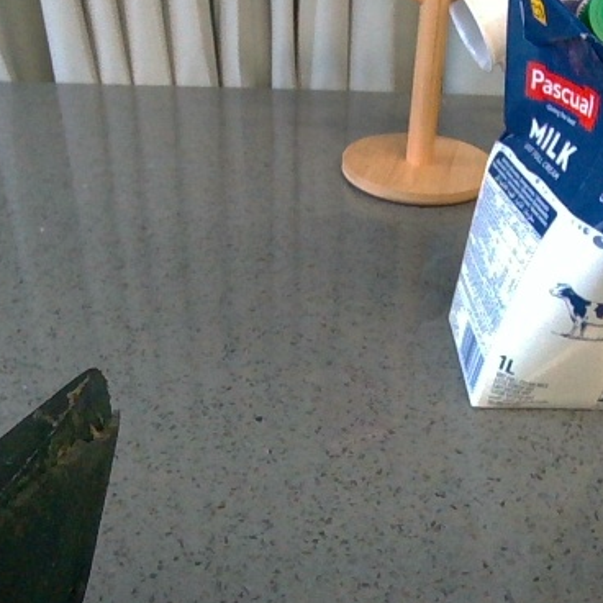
From the fingertips, the distance to the milk comes to 18.0 cm.
